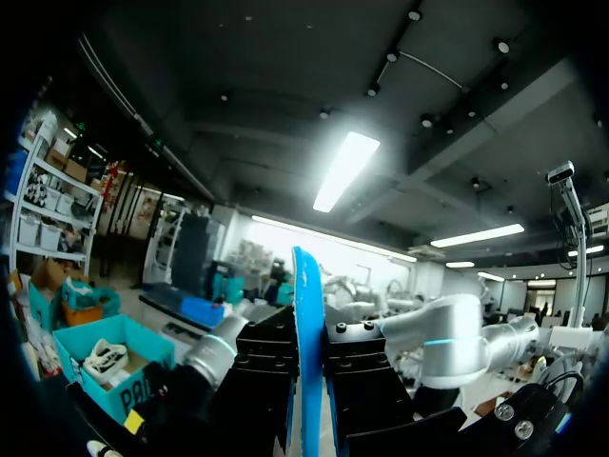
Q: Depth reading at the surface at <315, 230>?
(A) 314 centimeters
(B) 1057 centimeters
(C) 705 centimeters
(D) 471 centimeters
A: D
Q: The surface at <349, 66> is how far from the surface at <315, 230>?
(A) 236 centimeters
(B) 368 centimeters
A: B
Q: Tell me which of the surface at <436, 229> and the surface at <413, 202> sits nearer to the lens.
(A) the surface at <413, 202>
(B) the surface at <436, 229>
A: A
